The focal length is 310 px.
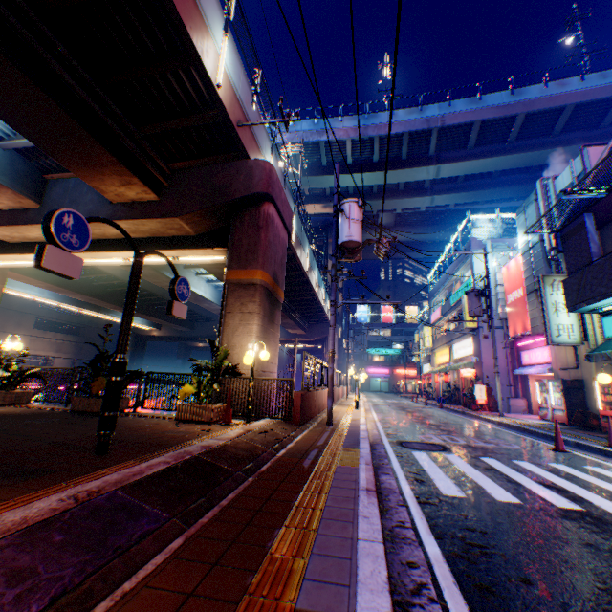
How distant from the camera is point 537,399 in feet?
53.2

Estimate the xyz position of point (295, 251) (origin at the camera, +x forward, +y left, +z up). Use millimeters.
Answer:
(19359, 696, 3479)

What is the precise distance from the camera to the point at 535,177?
3312cm

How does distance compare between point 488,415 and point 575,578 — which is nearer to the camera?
point 575,578

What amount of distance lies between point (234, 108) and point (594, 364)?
17915mm

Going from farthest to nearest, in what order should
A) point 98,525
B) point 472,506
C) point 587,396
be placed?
point 587,396
point 472,506
point 98,525

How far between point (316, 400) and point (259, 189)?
8.44 metres

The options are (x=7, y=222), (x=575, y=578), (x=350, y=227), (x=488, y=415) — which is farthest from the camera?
(x=488, y=415)

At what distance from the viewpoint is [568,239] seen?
11.0 m

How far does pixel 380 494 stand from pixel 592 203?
37.0 feet

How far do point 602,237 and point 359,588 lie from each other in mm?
14315

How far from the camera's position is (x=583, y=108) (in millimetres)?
25875

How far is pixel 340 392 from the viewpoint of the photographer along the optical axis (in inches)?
1081

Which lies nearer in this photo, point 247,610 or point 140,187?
point 247,610

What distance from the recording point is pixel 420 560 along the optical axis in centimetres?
283

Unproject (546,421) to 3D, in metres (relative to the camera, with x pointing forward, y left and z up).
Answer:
(15.36, -12.07, -5.78)

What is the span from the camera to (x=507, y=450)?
8320 mm

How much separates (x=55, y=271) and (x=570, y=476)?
370 inches

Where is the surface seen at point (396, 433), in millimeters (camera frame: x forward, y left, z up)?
(10352, -3057, -4319)

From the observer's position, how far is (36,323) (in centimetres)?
4450

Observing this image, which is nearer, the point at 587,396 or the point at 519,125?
the point at 587,396

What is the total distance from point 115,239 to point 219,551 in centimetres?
1418

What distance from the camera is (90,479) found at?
11.0 ft
